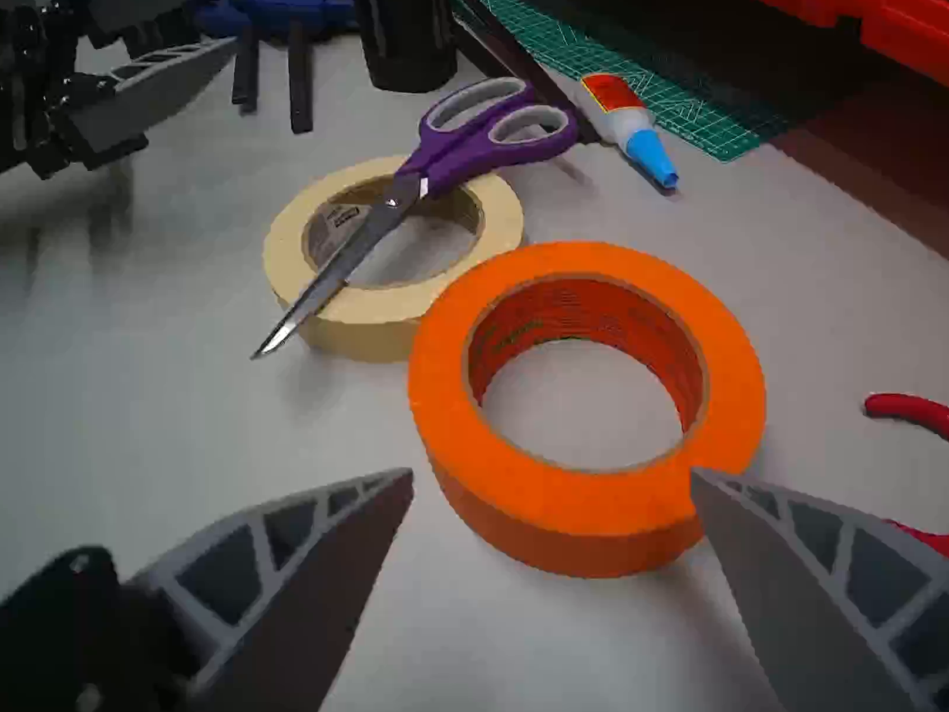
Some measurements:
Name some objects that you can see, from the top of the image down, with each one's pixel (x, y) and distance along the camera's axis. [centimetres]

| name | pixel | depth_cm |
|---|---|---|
| glue bottle | [619, 117] | 32.0 |
| purple-handled scissors | [488, 125] | 28.4 |
| beige masking tape roll | [374, 323] | 21.2 |
| orange tape roll | [542, 514] | 15.0 |

